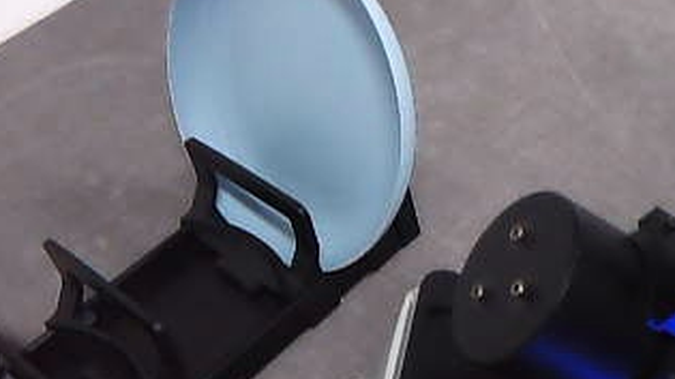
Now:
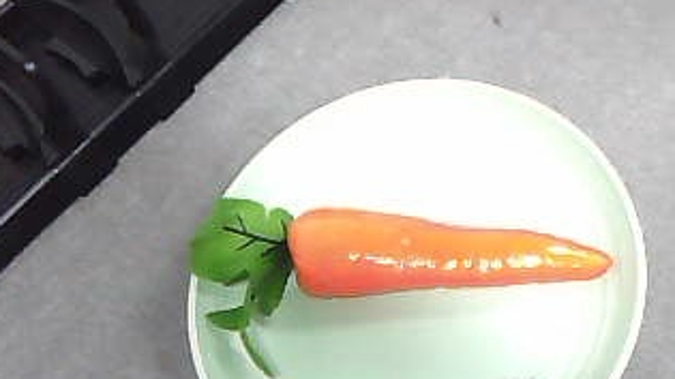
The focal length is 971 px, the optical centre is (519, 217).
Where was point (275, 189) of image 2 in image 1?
out of view
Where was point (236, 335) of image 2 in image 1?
out of view
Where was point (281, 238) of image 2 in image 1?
out of view
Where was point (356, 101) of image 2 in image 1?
out of view
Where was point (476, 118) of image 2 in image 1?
out of view
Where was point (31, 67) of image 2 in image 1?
out of view
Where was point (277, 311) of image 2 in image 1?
out of view
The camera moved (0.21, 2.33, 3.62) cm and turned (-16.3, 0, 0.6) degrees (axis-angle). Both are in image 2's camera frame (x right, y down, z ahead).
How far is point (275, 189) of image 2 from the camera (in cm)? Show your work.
Match in image 1: out of view, so can't triangulate
Depth by eye ~ 45.4 cm
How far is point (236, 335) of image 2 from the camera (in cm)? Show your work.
Match in image 1: out of view, so can't triangulate
Depth by eye ~ 43.9 cm
